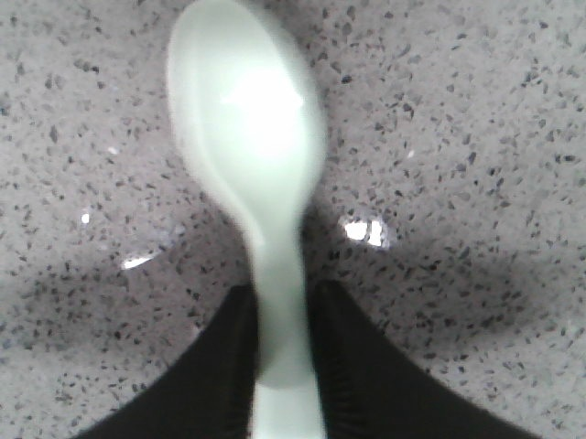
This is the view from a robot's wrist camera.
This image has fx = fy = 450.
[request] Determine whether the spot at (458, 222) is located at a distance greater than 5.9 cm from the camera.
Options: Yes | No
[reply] Yes
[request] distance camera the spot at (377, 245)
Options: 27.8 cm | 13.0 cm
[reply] 13.0 cm
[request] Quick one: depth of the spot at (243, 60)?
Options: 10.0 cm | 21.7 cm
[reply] 10.0 cm
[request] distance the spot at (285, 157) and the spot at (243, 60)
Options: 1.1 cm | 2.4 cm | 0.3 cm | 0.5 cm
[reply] 2.4 cm
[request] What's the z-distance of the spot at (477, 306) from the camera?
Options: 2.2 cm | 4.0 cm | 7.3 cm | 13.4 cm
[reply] 13.4 cm
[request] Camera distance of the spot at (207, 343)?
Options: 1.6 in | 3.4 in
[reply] 3.4 in
